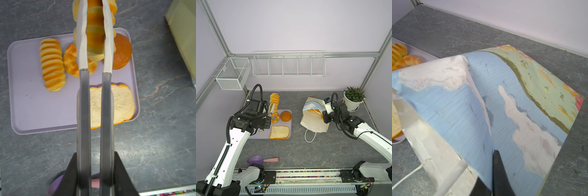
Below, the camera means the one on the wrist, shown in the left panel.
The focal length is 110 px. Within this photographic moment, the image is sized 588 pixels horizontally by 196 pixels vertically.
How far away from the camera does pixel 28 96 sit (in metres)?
0.331

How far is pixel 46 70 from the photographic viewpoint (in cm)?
29.9

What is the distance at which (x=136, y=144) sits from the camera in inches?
13.24

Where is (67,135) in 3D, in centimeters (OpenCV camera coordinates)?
(-9.2, 10.7, 33.1)

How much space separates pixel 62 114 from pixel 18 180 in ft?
0.729

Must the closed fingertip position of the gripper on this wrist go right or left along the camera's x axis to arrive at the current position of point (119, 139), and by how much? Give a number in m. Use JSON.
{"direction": "right", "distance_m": 0.067}

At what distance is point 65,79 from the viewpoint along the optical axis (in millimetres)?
322

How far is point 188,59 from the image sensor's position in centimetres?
29.2

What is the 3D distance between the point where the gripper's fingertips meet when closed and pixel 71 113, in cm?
24.9

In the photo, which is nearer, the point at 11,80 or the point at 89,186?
the point at 89,186

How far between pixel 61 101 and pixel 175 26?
0.384 metres

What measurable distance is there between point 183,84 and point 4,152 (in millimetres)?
579

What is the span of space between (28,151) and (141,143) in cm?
34.0

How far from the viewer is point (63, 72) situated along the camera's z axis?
314 mm

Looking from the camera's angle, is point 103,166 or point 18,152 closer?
point 103,166

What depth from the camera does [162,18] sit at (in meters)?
0.363

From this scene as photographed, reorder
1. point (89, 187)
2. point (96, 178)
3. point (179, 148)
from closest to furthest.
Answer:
point (89, 187), point (96, 178), point (179, 148)

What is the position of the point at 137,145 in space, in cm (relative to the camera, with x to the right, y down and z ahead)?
(11.7, 13.3, 33.6)

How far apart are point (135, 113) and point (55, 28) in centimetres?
35.5

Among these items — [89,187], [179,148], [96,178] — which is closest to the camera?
[89,187]

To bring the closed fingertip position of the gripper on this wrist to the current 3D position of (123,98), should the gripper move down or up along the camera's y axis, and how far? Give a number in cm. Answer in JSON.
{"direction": "up", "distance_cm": 4.9}

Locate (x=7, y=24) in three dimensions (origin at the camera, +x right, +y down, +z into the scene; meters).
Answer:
(-0.299, -0.226, 0.347)

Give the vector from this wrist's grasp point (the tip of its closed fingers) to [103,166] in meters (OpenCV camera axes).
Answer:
(0.008, -0.011, -0.027)

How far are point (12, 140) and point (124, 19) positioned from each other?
499 millimetres

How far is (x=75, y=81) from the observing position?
337 millimetres

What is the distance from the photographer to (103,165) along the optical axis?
0.068 m
